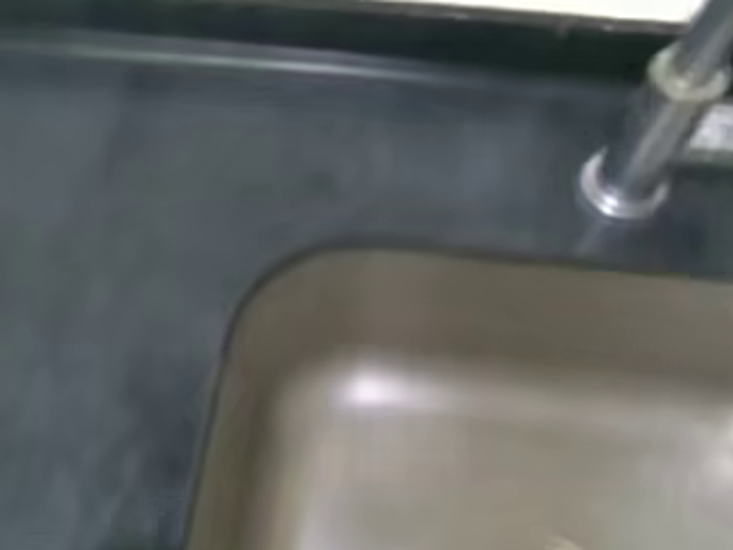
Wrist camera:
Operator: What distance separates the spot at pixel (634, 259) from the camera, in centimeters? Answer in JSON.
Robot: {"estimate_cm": 44.0}
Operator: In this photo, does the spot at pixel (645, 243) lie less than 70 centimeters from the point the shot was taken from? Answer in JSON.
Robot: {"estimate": true}
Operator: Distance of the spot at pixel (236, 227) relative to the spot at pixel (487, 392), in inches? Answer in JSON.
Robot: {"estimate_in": 6.8}
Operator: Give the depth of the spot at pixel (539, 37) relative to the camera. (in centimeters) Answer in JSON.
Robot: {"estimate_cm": 47.4}
